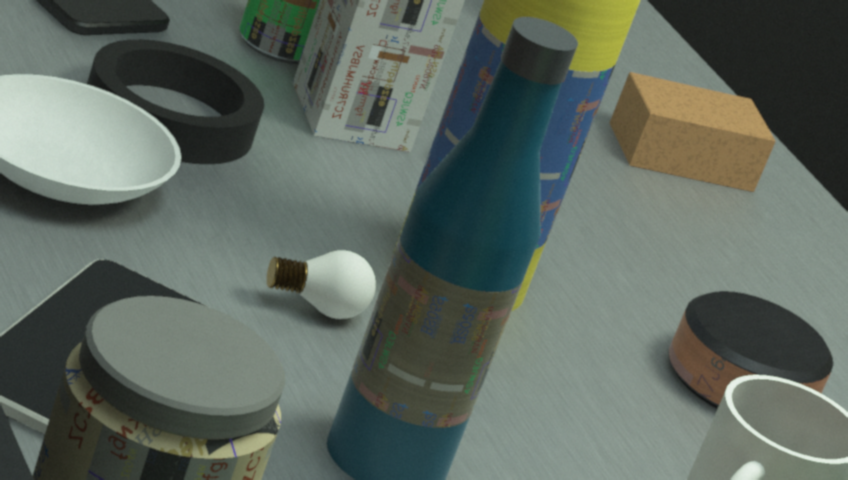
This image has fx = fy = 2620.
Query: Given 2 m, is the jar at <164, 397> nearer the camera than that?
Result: Yes
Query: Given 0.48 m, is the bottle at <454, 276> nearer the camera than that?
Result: No
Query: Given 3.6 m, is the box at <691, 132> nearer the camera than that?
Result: Yes
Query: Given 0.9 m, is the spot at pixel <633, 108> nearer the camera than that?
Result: No
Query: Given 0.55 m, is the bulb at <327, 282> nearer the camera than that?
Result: No
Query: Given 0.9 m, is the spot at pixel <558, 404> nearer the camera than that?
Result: No
